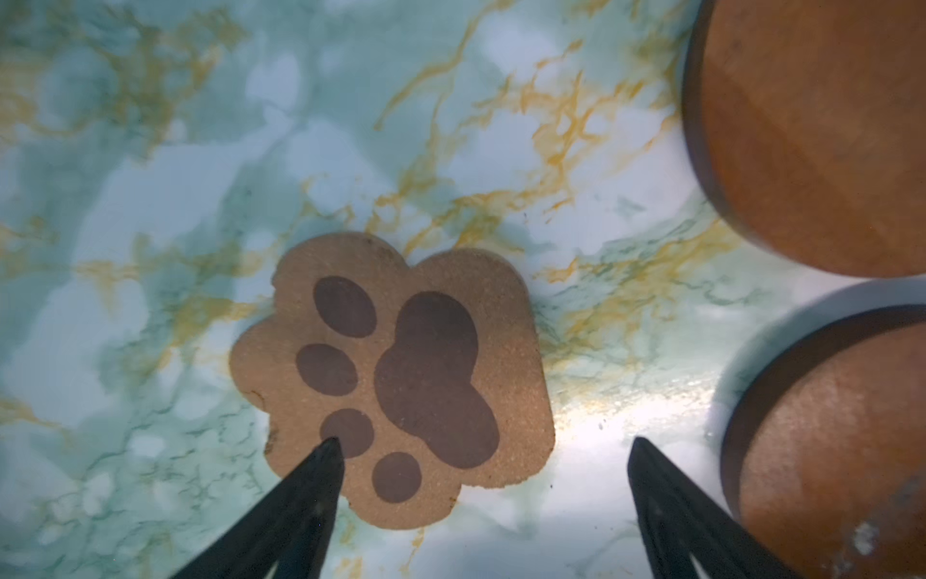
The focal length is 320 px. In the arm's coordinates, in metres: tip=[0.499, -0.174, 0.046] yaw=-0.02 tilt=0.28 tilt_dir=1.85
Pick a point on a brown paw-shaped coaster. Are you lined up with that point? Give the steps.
Brown paw-shaped coaster: pixel (393, 356)
Where the gripper would land: (485, 398)
Offset right in the image ≈ -0.034 m
Offset up in the image ≈ 0.014 m
Image right, in the arm's axes = (cos(yaw), sin(yaw)) = (cos(-0.02), sin(-0.02)) = (1.000, -0.020)
Image up, in the arm's axes = (-sin(yaw), cos(yaw)) = (0.020, 1.000)
Move = offset right · image right + offset up · image up = -0.034 · (1.000, -0.020) + 0.014 · (0.020, 1.000) = (-0.034, 0.015) m
Goal = tip + move = (0.499, -0.174) + (-0.034, 0.015) = (0.465, -0.159) m
Length of the move = √((-0.034)² + 0.015²) = 0.037 m
Lined up (within 0.02 m)? 0.037 ≥ 0.02, so no
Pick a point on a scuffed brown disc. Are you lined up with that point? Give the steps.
Scuffed brown disc: pixel (805, 91)
Where the gripper would land: (485, 398)
Offset right in the image ≈ 0.086 m
Offset up in the image ≈ 0.094 m
Image right, in the arm's axes = (cos(yaw), sin(yaw)) = (cos(-0.02), sin(-0.02)) = (1.000, -0.020)
Image up, in the arm's axes = (-sin(yaw), cos(yaw)) = (0.020, 1.000)
Move = offset right · image right + offset up · image up = 0.086 · (1.000, -0.020) + 0.094 · (0.020, 1.000) = (0.088, 0.092) m
Goal = tip + move = (0.499, -0.174) + (0.088, 0.092) = (0.587, -0.082) m
Length of the move = √(0.088² + 0.092²) = 0.127 m
Lined up (within 0.02 m)? 0.127 ≥ 0.02, so no
